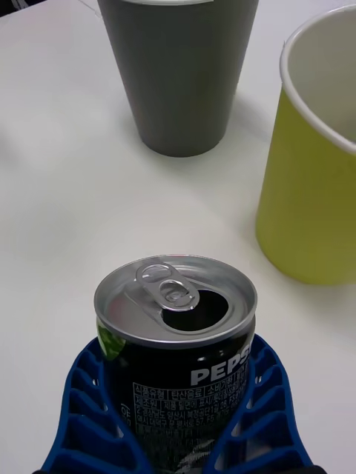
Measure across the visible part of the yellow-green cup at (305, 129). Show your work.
True span ≈ 26.7 cm
Endpoints: (305, 23), (305, 282)
Span in the image = 282 - 23 = 259 px
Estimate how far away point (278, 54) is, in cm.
59.7
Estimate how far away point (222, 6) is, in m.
0.280
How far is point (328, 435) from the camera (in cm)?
28.7
